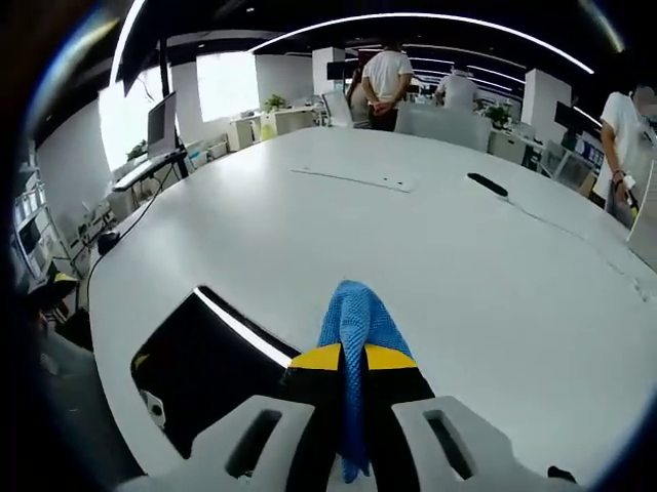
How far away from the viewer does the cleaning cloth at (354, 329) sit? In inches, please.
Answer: Roughly 4.3 inches.
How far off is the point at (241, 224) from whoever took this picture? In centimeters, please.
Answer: Roughly 32.4 centimeters.
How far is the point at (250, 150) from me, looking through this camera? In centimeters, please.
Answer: Roughly 77.1 centimeters.
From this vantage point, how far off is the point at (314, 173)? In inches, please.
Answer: Roughly 18.7 inches.
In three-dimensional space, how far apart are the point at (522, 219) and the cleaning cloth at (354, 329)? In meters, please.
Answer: Roughly 0.408 meters.
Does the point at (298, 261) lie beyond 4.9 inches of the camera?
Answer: Yes.
